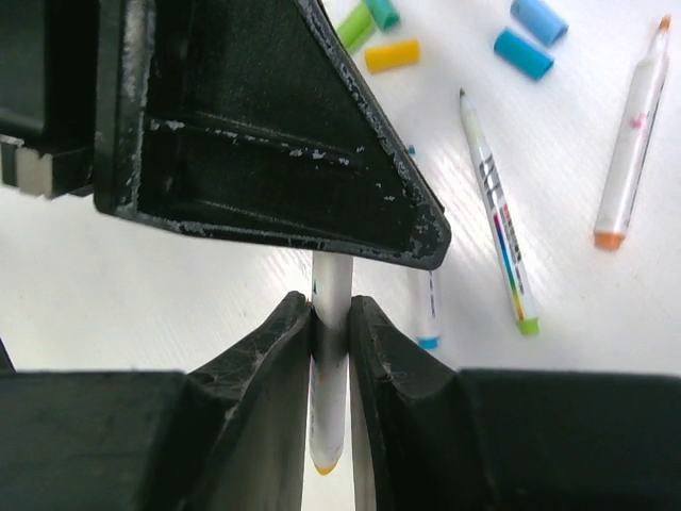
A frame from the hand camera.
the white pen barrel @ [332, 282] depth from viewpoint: 13 centimeters
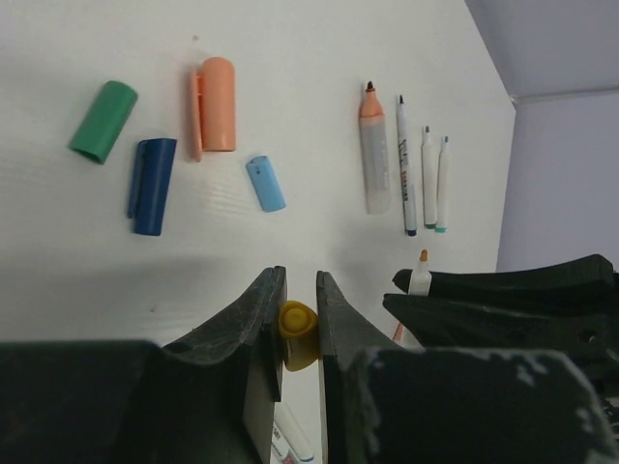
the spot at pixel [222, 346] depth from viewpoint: 7 centimeters
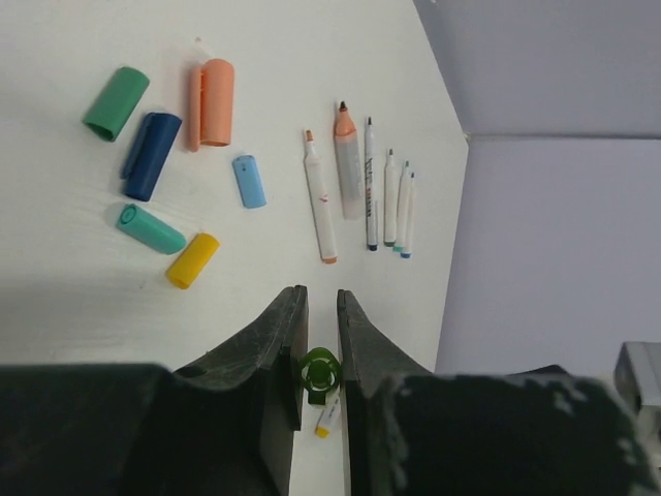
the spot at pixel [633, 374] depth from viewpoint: 22 centimeters
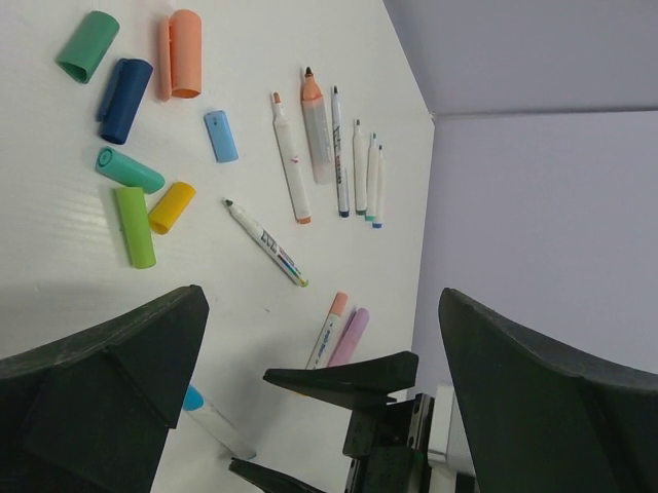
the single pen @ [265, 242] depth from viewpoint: 30 centimeters
